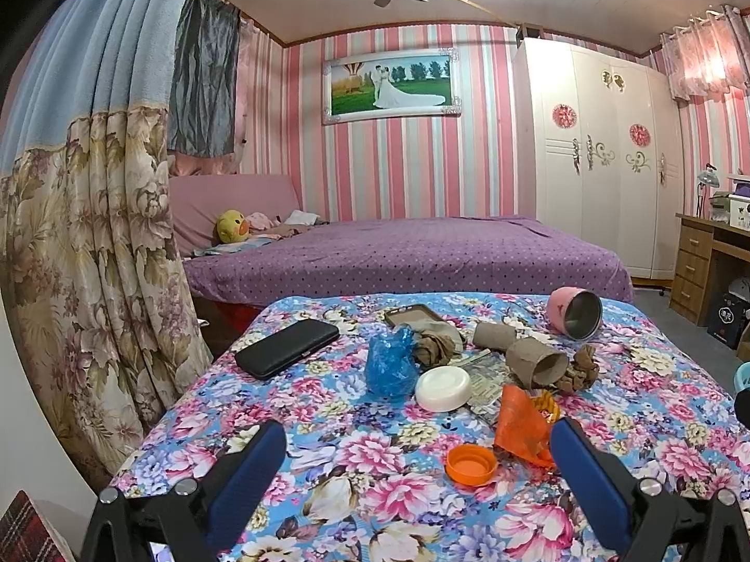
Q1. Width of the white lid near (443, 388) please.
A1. around 57 mm

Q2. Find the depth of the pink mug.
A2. around 462 mm

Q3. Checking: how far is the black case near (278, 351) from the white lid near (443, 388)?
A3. around 236 mm

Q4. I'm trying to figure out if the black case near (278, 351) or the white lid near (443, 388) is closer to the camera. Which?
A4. the white lid

